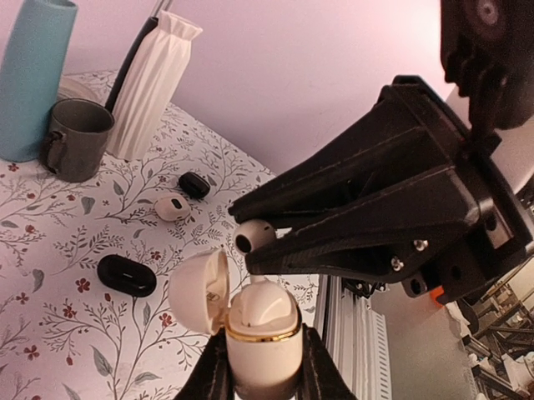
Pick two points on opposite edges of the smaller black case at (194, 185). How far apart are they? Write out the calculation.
True size ≈ 5.4 cm
Opposite edges: (182, 174), (205, 196)
Size in the image = √((205 − 182)² + (196 − 174)²) = 32 px
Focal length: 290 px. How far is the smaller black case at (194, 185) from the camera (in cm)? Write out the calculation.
Distance = focal length × true size / size in the image = 290 × 5.4 / 32 = 48.9 cm
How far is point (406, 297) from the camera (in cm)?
61.4
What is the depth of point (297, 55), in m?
0.64
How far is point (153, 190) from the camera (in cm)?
41.9
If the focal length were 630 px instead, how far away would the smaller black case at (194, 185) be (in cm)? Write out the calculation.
Distance = focal length × true size / size in the image = 630 × 5.4 / 32 = 106.3 cm
